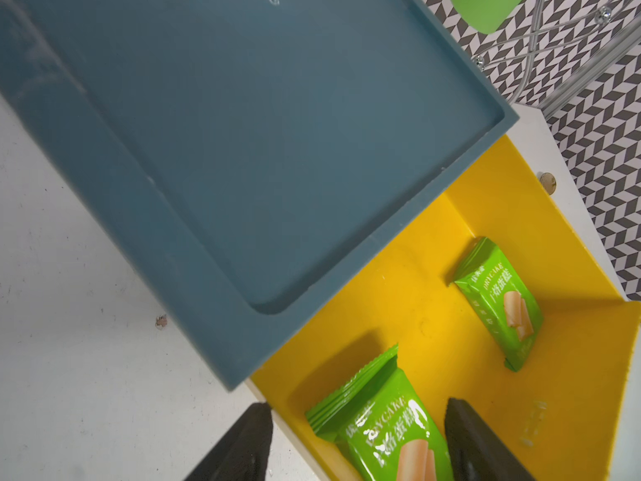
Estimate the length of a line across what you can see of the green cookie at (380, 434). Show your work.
Real span ≈ 5.4 cm
Opposite edges: (343, 454), (426, 411)
Apparent span = √((426 - 343)² + (454 - 411)²) = 93 px
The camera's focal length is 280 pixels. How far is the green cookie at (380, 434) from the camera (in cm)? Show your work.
Depth = focal length · real span / apparent span = 280 · 5.4 / 93 = 16.3 cm
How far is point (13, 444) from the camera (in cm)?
19.4
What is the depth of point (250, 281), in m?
0.09
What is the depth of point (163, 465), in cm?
22.0
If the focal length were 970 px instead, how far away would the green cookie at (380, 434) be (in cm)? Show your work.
Depth = focal length · real span / apparent span = 970 · 5.4 / 93 = 56.3 cm
